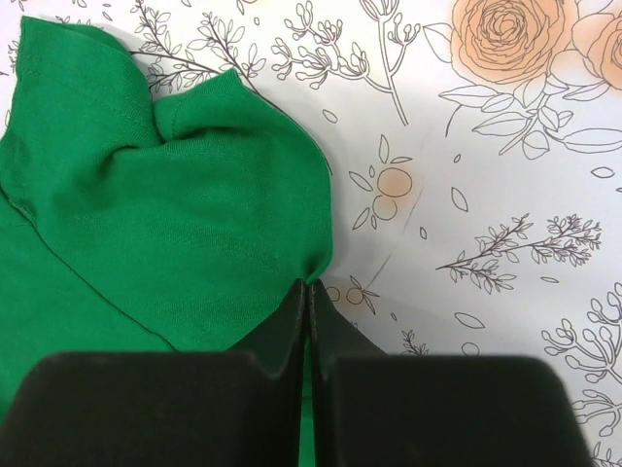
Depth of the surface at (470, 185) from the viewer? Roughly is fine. Approx. 138mm.
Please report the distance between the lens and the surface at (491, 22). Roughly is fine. Approx. 132mm.
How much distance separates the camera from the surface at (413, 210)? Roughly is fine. Approx. 143mm.
